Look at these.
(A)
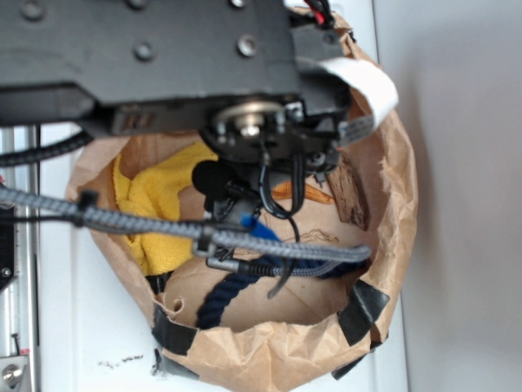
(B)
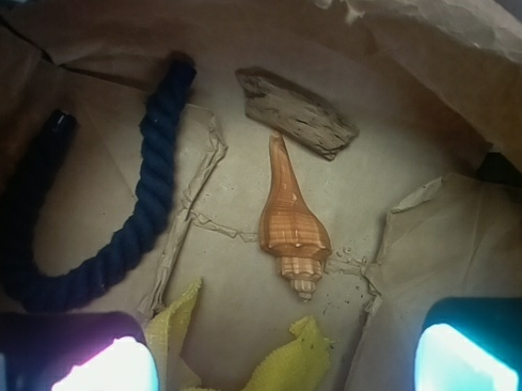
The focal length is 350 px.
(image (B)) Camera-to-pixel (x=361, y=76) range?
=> 168 millimetres
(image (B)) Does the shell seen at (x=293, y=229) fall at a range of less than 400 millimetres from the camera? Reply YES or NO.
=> YES
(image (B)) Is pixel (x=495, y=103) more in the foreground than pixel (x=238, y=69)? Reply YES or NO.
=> YES
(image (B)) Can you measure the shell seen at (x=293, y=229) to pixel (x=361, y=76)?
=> 80 millimetres
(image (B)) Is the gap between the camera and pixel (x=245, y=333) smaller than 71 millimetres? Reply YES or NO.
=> NO
